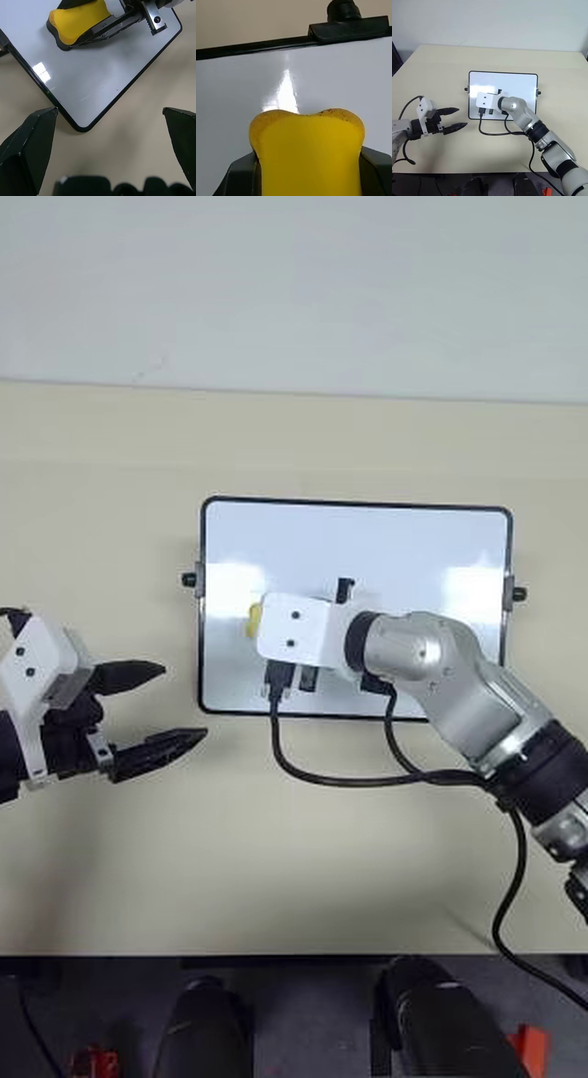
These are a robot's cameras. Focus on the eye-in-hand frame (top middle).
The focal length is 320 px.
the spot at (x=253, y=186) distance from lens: 7.7 cm
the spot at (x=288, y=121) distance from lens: 9.2 cm
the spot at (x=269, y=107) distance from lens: 11.5 cm
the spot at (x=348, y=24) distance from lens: 12.8 cm
